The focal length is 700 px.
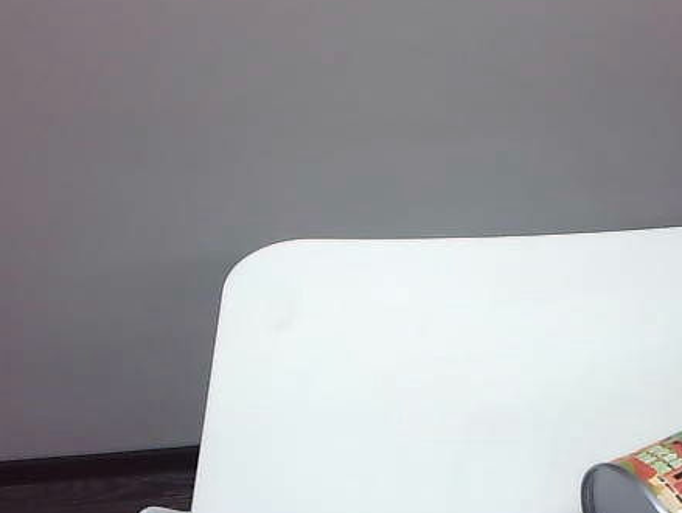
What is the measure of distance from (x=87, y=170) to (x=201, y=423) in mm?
464

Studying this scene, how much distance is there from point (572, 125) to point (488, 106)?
10.1 cm

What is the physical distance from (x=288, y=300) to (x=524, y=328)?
0.144 metres

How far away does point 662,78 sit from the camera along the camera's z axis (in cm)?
75.1

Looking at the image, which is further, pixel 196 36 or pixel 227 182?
pixel 227 182

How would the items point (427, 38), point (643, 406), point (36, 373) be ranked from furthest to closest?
point (36, 373), point (427, 38), point (643, 406)

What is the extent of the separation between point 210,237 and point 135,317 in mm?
177

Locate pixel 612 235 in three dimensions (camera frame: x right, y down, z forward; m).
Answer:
(0.182, -0.014, 0.461)

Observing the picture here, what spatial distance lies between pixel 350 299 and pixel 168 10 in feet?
1.378

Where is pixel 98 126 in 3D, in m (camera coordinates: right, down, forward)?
(-0.255, -0.136, 0.792)

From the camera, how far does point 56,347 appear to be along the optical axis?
1004mm

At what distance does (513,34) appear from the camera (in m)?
0.722

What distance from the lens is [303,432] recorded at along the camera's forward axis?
350 mm

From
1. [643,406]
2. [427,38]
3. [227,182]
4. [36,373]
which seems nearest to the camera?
[643,406]

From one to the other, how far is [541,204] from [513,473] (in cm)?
58.5

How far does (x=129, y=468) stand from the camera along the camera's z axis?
1.188 metres

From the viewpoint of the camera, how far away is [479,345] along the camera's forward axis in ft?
1.273

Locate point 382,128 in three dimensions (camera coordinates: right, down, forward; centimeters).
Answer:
(4.7, -14.2, 79.0)

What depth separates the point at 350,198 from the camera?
33.37 inches

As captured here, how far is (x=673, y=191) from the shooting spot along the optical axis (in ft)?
2.764

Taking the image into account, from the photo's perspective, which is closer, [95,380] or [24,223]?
[24,223]

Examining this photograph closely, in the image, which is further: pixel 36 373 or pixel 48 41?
pixel 36 373

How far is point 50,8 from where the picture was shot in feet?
2.349
